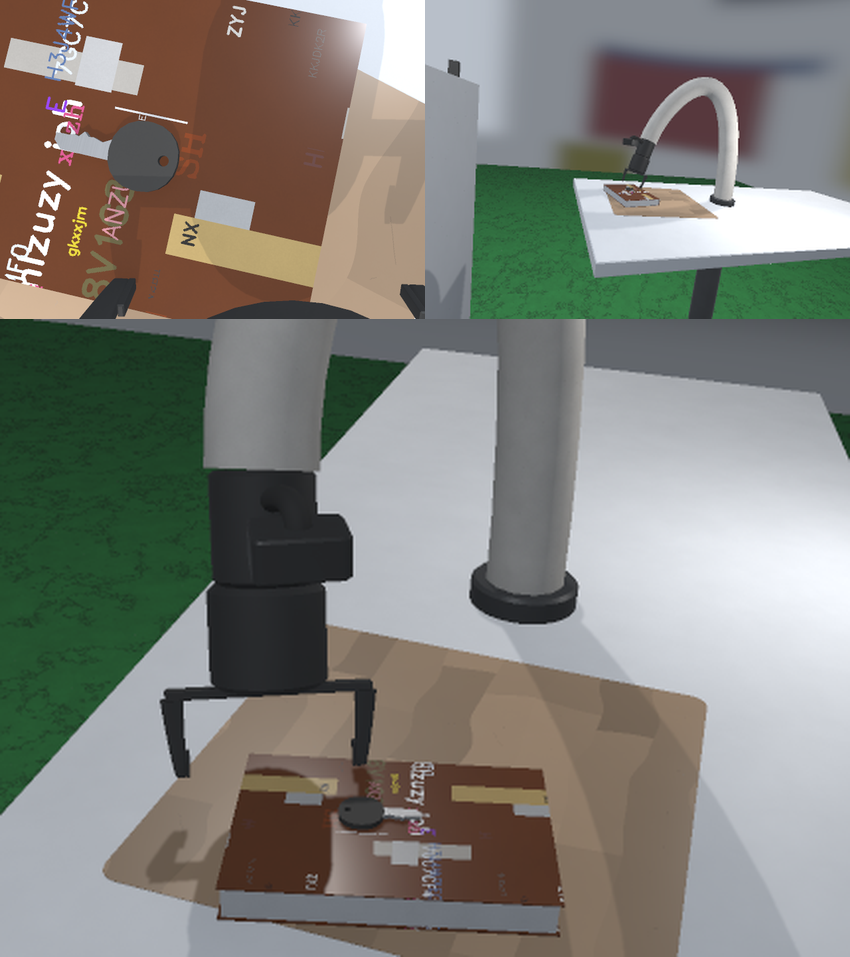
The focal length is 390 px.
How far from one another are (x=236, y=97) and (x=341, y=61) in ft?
0.14

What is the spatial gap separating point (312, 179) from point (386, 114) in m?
0.05

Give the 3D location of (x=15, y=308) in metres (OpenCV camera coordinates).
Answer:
(-0.083, 0.063, 0.169)

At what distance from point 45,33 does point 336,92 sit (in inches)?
4.46

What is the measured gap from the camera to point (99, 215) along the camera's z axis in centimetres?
14.8

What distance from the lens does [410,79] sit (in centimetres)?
16.4

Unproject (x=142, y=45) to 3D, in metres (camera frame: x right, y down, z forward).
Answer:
(-0.027, -0.044, 0.150)

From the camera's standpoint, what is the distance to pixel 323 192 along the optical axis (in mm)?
143

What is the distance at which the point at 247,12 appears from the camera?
0.15 meters

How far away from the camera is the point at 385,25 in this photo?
0.545ft

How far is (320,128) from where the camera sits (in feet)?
0.47

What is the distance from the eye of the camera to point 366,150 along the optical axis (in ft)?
0.54

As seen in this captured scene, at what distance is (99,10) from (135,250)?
92 millimetres

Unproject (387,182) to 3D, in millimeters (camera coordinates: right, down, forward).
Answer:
(73, 10, 162)

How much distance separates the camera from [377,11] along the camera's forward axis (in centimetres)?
16.7

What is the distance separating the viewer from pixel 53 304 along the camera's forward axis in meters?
0.17
